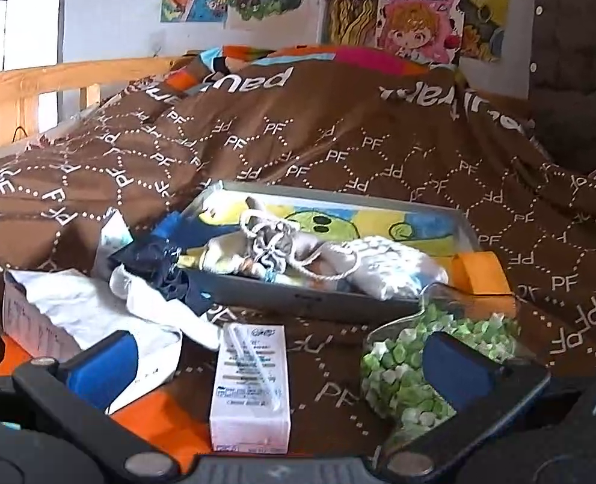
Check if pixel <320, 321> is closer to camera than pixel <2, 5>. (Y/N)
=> Y
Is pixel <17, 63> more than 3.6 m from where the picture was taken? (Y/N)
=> N
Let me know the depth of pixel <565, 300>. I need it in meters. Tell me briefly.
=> 0.384 m from the camera.
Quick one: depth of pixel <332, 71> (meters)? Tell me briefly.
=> Somewhere near 0.860 m.
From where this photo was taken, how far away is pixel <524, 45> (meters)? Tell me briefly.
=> Close to 1.075 m.
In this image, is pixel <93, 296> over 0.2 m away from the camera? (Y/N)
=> Y
